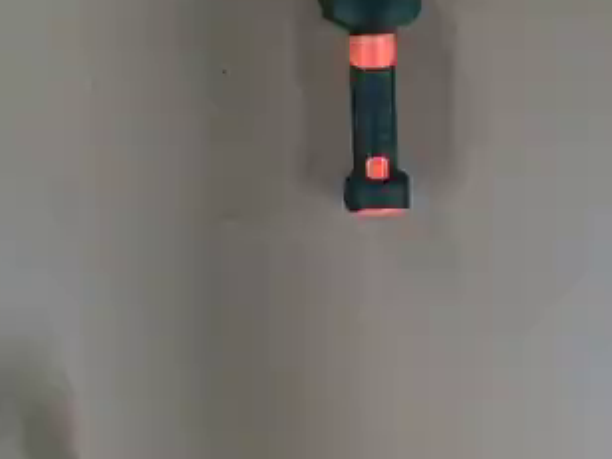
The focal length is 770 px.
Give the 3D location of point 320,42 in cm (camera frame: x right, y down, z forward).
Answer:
(1.2, -14.3, 60.4)

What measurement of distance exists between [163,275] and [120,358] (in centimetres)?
8.0

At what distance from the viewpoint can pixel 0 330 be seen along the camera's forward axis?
636 mm

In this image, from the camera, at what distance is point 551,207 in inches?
24.14

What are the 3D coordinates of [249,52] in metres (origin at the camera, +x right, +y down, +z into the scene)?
(-0.043, -0.136, 0.606)

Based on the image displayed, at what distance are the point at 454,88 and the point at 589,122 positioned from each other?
0.11 m

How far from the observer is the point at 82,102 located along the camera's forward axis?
0.61m

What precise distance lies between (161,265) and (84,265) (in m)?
0.06

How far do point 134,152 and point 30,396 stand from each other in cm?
22.2

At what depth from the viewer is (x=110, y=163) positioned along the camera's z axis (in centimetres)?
61.9

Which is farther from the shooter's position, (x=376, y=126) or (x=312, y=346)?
(x=312, y=346)

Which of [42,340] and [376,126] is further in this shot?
[42,340]

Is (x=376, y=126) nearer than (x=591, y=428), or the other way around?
(x=376, y=126)

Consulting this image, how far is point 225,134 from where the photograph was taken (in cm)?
61.4

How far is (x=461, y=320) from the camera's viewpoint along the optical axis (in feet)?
2.05

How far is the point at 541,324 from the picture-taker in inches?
24.56

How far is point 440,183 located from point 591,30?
0.541ft

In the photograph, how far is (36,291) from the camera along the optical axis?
631 mm

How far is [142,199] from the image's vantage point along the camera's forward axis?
0.62m

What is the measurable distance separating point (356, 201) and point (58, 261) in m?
0.25

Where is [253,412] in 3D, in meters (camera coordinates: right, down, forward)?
(-0.044, 0.153, 0.639)
